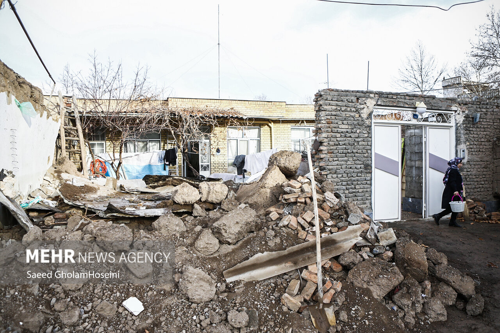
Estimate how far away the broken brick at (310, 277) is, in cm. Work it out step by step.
Endpoints: (301, 273), (317, 280)
Physical span ≈ 22.3 cm
Span in the image = √((317 - 301)² + (280 - 273)²) = 17 px
Focal length ≈ 270 px
Distance = focal length × physical span / span in the image = 270 × 22.3 / 17 = 354.2 cm
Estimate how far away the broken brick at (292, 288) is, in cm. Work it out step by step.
Endpoints: (298, 279), (289, 295)
Physical span ≈ 21.7 cm
Span in the image = √((298 - 289)² + (295 - 279)²) = 18 px
Distance = focal length × physical span / span in the image = 270 × 21.7 / 18 = 325.5 cm
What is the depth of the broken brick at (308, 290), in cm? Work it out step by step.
Endpoints: (314, 282), (304, 299)
Physical span ≈ 24.3 cm
Span in the image = √((314 - 304)² + (299 - 282)²) = 20 px
Distance = focal length × physical span / span in the image = 270 × 24.3 / 20 = 328.1 cm
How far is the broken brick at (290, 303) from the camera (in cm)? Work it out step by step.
Endpoints: (281, 297), (301, 305)
Physical span ≈ 25.5 cm
Span in the image = √((301 - 281)² + (305 - 297)²) = 22 px
Distance = focal length × physical span / span in the image = 270 × 25.5 / 22 = 313.0 cm
